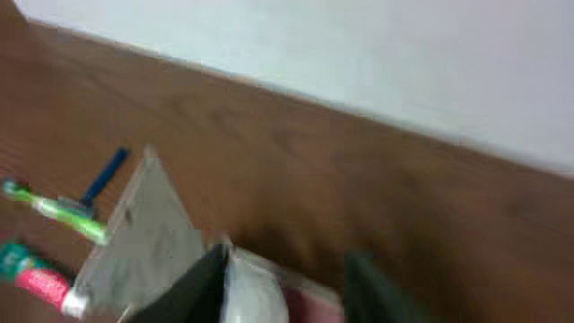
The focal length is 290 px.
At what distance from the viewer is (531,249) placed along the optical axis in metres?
0.343

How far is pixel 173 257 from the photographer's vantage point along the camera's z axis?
18.2cm

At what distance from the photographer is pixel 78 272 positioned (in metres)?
0.319

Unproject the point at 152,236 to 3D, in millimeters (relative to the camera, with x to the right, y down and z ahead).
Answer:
(-72, 42, 158)

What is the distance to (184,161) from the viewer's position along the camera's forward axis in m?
0.418

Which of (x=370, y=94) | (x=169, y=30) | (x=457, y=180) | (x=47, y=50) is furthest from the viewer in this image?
(x=47, y=50)

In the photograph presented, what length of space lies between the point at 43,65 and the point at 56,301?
1.585 feet

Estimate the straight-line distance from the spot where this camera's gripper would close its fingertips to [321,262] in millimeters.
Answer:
254

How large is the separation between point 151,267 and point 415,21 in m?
0.372

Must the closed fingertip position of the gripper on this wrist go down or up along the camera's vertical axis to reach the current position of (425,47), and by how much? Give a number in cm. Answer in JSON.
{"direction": "up", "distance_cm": 17.6}

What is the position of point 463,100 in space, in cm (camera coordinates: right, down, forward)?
(24.3, -8.1, 39.3)

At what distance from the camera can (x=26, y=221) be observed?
356 millimetres

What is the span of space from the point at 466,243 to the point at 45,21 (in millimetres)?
926

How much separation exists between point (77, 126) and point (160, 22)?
22.9cm

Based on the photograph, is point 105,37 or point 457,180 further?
point 105,37

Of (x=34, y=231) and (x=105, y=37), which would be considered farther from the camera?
(x=105, y=37)

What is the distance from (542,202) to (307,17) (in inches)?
15.79

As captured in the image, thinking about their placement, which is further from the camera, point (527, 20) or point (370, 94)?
point (370, 94)

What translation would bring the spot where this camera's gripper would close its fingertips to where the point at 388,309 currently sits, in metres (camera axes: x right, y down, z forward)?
(0.021, -0.005, -0.037)

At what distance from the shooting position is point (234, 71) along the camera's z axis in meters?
0.529

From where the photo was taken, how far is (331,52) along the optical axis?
42.2 centimetres

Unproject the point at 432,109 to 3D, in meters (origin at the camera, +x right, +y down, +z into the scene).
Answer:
(0.216, -0.074, 0.421)

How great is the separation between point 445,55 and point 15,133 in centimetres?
63.0

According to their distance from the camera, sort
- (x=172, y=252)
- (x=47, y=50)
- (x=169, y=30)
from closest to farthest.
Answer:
(x=172, y=252)
(x=169, y=30)
(x=47, y=50)

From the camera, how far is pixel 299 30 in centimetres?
41.7

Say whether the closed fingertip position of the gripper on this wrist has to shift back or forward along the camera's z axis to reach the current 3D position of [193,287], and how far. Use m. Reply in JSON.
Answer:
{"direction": "back", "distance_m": 0.029}

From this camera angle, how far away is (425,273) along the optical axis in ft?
1.066
